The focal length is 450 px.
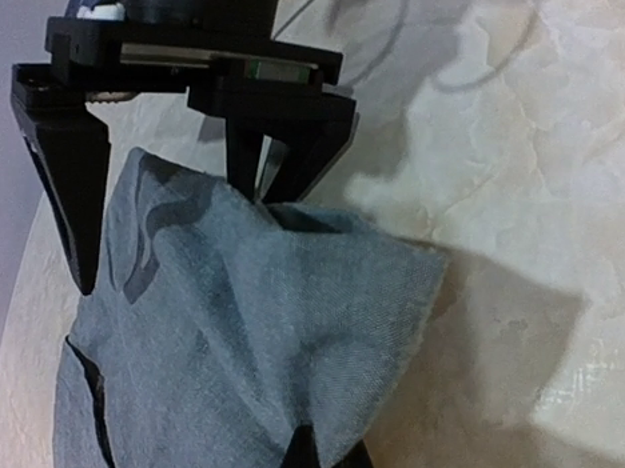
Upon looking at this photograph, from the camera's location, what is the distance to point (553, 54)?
0.150 meters

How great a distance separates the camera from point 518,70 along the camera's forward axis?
0.519 ft

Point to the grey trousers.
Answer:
[235, 338]

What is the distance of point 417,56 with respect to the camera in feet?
0.629

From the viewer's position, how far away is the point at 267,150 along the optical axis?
9.12 inches

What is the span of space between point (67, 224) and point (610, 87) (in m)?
0.190

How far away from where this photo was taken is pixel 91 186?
0.408 ft

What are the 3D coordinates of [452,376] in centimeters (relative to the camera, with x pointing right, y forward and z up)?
(4.7, 14.4, -4.9)

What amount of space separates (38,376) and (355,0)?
1.337 feet

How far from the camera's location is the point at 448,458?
0.446 feet

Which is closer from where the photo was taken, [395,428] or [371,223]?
[395,428]

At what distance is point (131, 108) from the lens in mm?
372

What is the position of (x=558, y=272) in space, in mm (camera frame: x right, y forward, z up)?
(79, 131, -13)

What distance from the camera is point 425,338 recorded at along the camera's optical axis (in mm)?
155

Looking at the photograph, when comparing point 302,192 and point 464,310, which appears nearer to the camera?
point 464,310

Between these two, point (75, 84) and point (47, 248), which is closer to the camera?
point (75, 84)

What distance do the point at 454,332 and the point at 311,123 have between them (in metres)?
0.098
